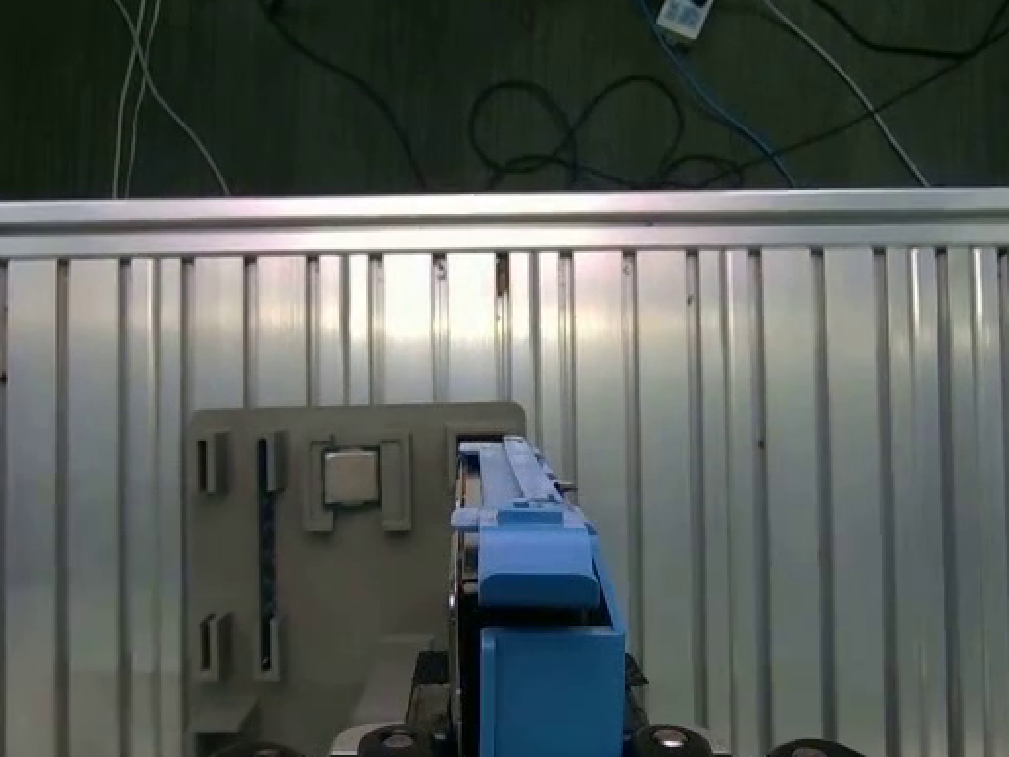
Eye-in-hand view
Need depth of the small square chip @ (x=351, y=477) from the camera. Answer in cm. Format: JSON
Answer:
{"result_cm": 46.9}
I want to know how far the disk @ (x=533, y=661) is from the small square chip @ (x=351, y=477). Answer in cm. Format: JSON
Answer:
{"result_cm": 36.9}
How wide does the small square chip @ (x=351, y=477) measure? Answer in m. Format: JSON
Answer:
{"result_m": 0.033}
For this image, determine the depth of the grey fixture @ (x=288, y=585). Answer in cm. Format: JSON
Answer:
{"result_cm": 47.6}
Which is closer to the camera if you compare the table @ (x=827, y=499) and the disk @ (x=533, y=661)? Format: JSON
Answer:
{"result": "disk"}
